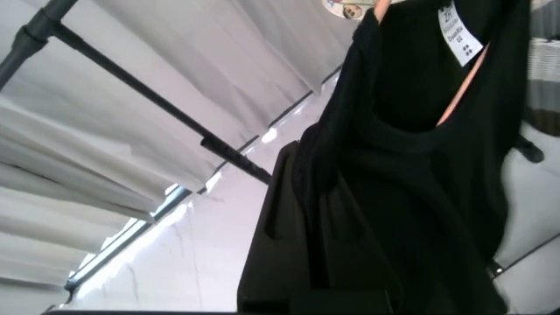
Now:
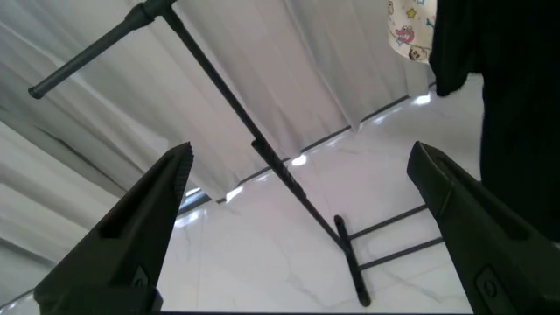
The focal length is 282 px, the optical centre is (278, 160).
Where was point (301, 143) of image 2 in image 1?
[267, 117]
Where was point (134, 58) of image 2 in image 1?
[66, 69]
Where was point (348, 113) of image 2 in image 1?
[307, 78]
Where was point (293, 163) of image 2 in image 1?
[263, 140]
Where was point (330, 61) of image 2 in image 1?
[276, 28]
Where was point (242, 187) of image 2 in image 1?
[220, 173]
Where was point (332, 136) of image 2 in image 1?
[297, 103]
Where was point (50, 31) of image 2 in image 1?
out of view
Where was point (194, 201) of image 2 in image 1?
[176, 197]
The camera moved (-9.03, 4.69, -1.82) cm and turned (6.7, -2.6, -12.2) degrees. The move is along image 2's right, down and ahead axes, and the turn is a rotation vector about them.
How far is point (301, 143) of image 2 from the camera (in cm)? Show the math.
Match in image 1: (267, 117)
Lens distortion: small
With the camera's turn undone = (267, 117) rotated by (-6.7, 2.6, 12.2) degrees = (286, 150)
Parallax in x = 286 - 301 = -15 px
Pixels from centre = 286 - 278 = 8 px
Depth = (focal length * move right - pixels from centre * move ahead) / parallax = (282 * (-9.03) - 8 * (-1.82)) / (-15) = (-2546.46 - (-14.56)) / (-15) = -2531.9 / (-15) = 168.8 cm
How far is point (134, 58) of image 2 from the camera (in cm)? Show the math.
Match in image 1: (66, 69)
Lens distortion: too large to triangulate
Estimated depth ~ 123.9 cm
